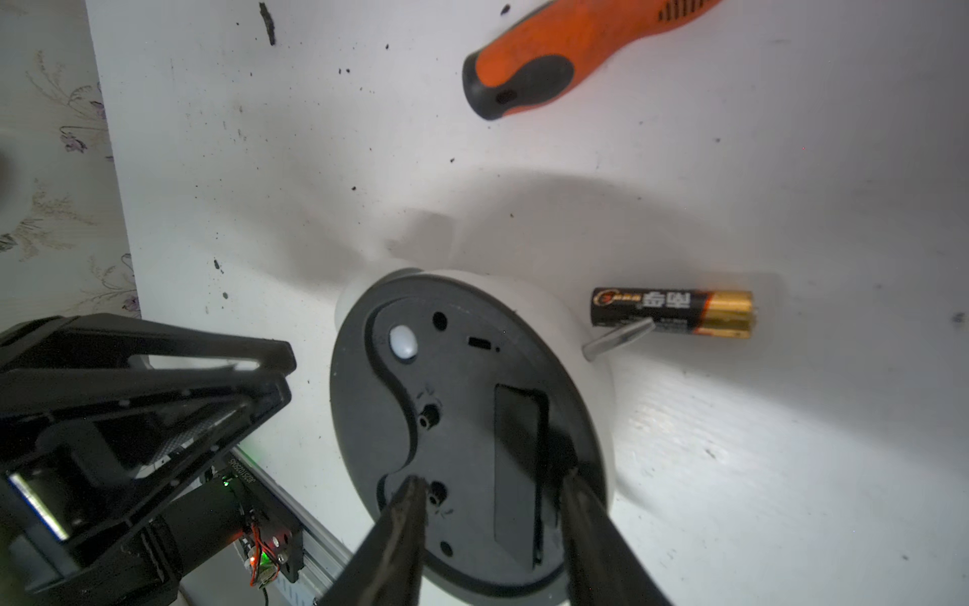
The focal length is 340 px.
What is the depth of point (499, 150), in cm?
14.6
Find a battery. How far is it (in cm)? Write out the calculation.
Pixel: (675, 314)
Opposite edges: (672, 332), (673, 289)
Apparent size = sqrt((673 - 672)^2 + (332 - 289)^2) = 43 px
True size ≈ 1.4 cm
Distance = focal length * true size / apparent size = 340 * 1.4 / 43 = 11.1 cm
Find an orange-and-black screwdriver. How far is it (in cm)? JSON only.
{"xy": [566, 46], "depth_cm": 10.7}
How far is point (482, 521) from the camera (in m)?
0.126
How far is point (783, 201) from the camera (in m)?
0.103
